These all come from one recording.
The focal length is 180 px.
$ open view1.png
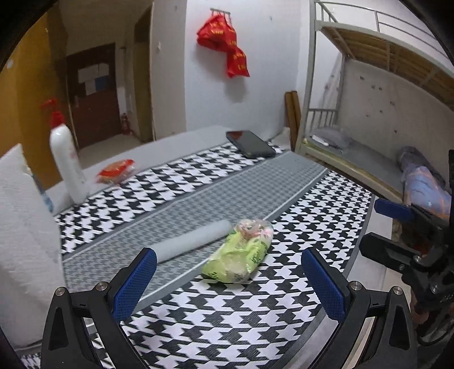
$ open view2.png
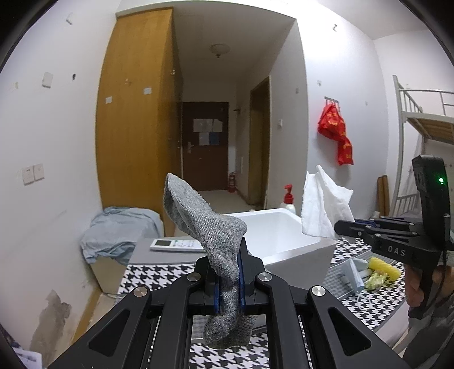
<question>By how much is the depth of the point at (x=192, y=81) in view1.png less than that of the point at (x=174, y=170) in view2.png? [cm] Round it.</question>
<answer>141 cm</answer>
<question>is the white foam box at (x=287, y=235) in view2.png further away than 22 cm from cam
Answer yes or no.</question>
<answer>yes</answer>
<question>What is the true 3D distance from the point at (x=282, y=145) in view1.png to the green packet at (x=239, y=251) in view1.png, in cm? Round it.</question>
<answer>202 cm</answer>
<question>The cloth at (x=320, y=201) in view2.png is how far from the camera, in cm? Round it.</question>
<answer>21 cm</answer>
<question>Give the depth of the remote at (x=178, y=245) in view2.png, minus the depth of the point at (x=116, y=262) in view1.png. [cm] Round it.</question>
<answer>34 cm</answer>
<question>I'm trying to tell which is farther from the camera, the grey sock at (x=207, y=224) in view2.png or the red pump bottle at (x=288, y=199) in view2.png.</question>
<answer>the red pump bottle</answer>
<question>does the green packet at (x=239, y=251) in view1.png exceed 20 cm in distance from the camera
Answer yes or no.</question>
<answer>no</answer>
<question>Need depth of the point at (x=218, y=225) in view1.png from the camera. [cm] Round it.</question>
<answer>21 cm</answer>
